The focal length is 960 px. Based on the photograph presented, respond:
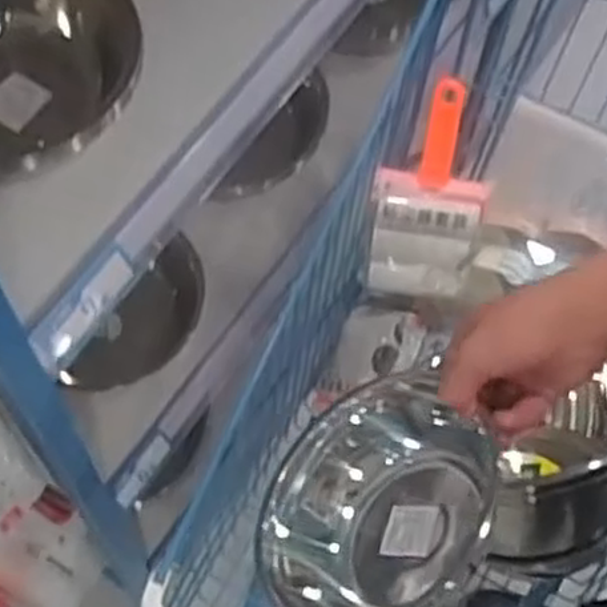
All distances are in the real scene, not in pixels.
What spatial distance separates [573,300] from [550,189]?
0.458 meters

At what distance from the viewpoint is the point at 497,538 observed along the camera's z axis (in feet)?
2.880

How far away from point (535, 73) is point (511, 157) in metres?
0.089

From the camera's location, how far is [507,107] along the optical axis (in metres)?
0.995

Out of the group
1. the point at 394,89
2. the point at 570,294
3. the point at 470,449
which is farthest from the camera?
the point at 394,89

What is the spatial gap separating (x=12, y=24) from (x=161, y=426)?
0.455 meters

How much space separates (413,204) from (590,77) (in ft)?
0.673

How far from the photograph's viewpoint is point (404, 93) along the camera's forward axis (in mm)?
975

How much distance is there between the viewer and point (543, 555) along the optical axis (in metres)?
0.882

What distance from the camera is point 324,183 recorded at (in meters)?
1.159

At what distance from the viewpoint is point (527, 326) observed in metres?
0.599

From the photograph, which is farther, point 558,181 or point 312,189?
point 312,189

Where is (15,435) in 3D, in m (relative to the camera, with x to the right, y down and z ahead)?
(-0.224, 0.103, 0.734)

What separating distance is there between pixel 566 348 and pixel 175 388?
55.5 centimetres

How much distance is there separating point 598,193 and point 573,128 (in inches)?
2.88

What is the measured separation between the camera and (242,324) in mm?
1104

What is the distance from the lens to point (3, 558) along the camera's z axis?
959mm

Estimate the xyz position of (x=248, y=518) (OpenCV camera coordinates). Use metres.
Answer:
(-0.059, 0.231, 1.009)

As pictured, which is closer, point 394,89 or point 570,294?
point 570,294

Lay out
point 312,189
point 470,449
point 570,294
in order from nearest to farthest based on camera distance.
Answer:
point 570,294 → point 470,449 → point 312,189

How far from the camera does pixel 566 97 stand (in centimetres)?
96.7

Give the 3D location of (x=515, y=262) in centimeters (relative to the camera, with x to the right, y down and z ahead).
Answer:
(22.5, -4.1, 103.1)
